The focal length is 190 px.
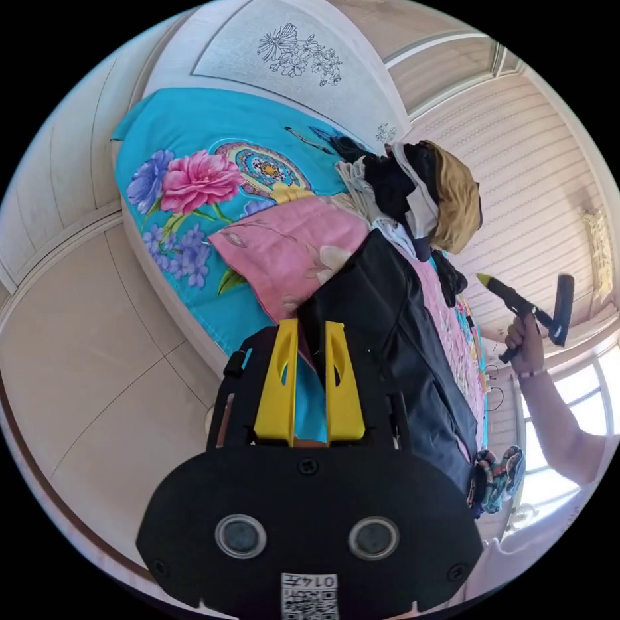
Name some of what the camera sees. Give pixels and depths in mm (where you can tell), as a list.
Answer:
- black loose pants (399,340): 266 mm
- tiled floor (81,366)
- pink floral cover (287,247): 211 mm
- turquoise flowered sheet (194,188): 190 mm

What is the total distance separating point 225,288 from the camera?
19.9 centimetres

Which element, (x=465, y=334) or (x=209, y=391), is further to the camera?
(x=465, y=334)

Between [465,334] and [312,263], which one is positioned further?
[465,334]

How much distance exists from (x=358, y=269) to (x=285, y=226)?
0.114 meters

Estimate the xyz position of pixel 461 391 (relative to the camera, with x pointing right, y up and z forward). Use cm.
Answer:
(56.8, -30.2, 52.0)

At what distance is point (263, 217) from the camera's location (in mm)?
212

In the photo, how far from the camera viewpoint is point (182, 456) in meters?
0.420

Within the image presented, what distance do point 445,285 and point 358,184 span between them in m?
0.664

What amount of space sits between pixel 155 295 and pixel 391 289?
2.551 feet

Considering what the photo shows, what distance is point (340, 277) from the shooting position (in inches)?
9.13

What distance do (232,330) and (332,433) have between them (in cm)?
17.8

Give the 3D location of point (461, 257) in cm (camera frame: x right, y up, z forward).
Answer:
(154.0, 55.5, 150.2)

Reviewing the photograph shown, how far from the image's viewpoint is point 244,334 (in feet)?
0.674

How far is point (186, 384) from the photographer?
1.754 ft

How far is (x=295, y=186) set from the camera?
11.51 inches

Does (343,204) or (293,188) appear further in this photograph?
(343,204)

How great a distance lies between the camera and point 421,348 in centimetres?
29.3
